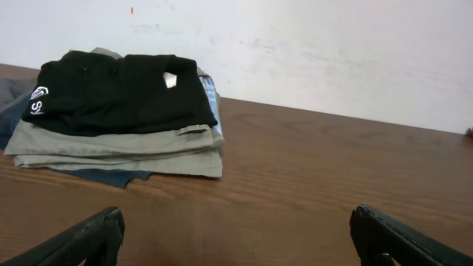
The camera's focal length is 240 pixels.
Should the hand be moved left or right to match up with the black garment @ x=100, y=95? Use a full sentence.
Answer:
From the hand's current position, the black garment @ x=100, y=95 is to the left.
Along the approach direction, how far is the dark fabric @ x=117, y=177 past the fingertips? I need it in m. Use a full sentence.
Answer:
Projected onto the approach axis, the distance from the fingertips to the dark fabric @ x=117, y=177 comes to 0.187 m.
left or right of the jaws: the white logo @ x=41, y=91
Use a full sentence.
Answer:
With respect to the fingers, the white logo @ x=41, y=91 is located on the left.
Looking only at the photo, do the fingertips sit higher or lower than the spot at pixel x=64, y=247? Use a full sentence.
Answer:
The fingertips are higher in the photo.
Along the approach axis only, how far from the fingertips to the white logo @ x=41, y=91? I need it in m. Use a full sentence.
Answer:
The forward distance from the fingertips along the gripper's axis to the white logo @ x=41, y=91 is 0.214 m.
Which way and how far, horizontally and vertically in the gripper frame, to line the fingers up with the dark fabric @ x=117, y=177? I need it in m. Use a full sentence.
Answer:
The alignment correction needed for the dark fabric @ x=117, y=177 in the end effector's frame is 0.160 m left and 0.120 m down.
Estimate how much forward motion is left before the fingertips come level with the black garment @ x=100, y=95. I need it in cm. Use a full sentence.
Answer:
Along the tool axis, the black garment @ x=100, y=95 sits beyond the tool tip by 23.7 cm.
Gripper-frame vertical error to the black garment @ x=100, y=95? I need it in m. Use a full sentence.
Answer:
The TCP, moving up or down in the gripper's own frame to center on the black garment @ x=100, y=95, needs to go 0.022 m down.
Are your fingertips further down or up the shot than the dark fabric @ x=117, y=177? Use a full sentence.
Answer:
The fingertips are further down in the shot.
